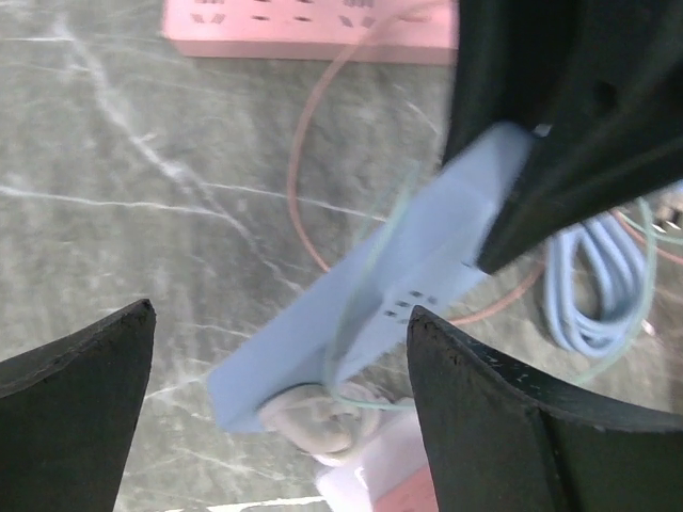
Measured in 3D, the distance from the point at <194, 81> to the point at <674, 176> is 29 cm.
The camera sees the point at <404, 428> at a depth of 27 cm.
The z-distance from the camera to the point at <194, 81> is 32 cm.
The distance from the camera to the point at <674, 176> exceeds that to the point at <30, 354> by 6 cm.
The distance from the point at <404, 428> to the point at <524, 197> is 18 cm.
